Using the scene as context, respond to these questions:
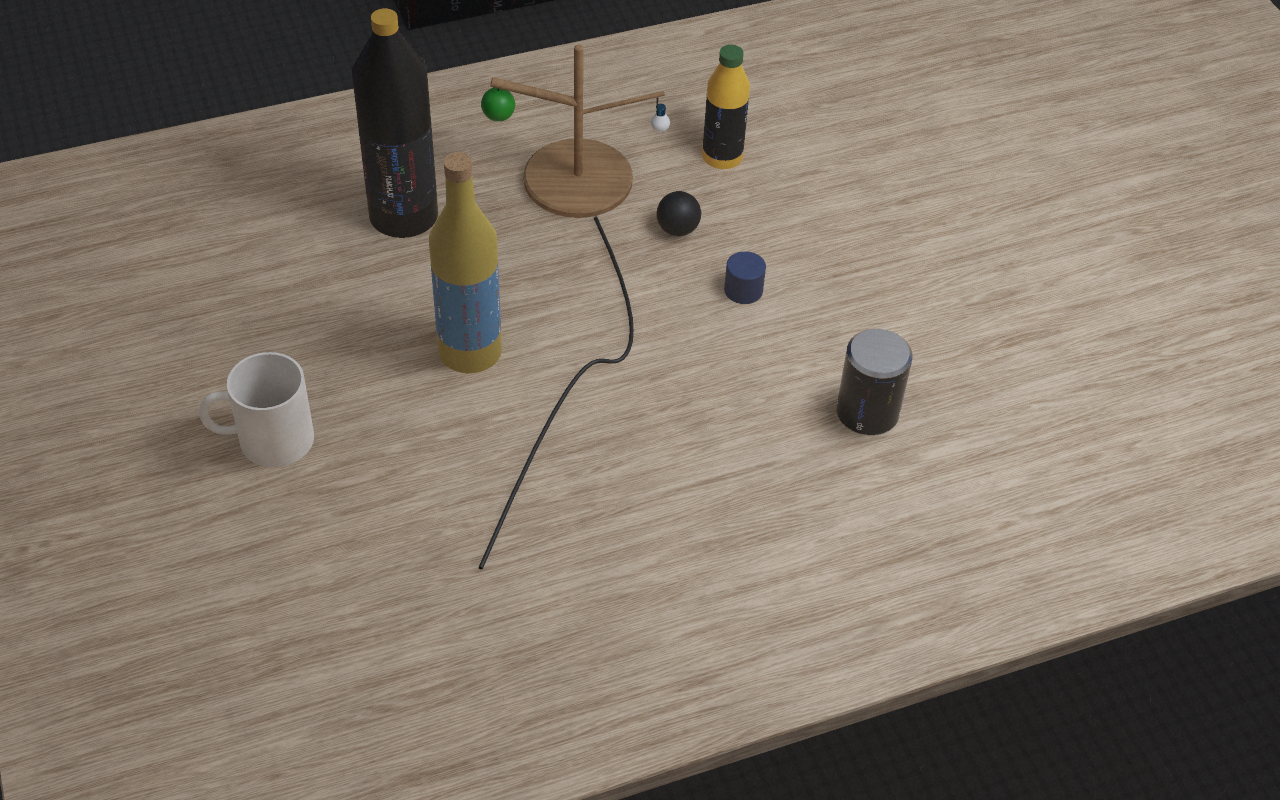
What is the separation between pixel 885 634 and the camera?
1872 mm

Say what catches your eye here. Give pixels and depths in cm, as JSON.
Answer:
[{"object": "bulb", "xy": [660, 119], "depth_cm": 221.6}, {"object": "ball", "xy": [678, 213], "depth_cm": 220.3}]

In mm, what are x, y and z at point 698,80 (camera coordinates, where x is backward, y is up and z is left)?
(-2443, 441, -81)

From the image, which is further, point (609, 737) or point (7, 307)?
point (7, 307)

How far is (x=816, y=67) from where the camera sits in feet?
8.10

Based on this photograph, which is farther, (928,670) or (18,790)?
(928,670)

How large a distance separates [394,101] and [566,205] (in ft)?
0.96

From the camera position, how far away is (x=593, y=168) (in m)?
2.30

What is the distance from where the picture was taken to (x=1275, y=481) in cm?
202.1

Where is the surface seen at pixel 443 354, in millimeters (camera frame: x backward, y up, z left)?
(-2083, 54, 231)

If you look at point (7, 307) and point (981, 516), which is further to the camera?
point (7, 307)

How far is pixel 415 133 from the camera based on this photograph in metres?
2.11

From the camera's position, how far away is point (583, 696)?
1813 mm

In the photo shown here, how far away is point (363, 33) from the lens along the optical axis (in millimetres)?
3774

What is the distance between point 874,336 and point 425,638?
0.60 meters

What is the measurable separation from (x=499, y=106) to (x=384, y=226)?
0.687 ft

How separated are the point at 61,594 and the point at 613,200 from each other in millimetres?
837

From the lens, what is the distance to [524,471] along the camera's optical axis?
6.531 feet
